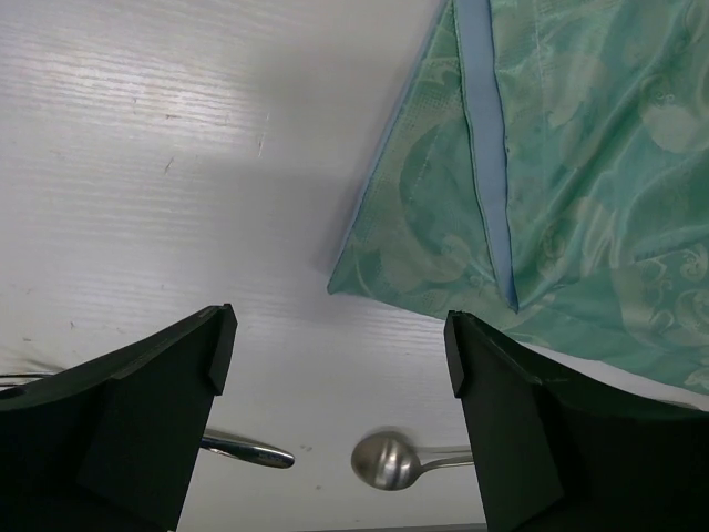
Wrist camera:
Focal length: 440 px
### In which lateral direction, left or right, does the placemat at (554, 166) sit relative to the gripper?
Right.

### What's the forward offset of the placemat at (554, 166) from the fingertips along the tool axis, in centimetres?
13.3 centimetres.

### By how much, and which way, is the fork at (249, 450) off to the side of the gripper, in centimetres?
Left: 6.7 centimetres.

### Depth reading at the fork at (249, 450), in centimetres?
30.2 centimetres.

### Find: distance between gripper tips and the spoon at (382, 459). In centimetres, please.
21.3 centimetres.

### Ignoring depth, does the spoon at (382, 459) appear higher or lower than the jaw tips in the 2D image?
Lower.

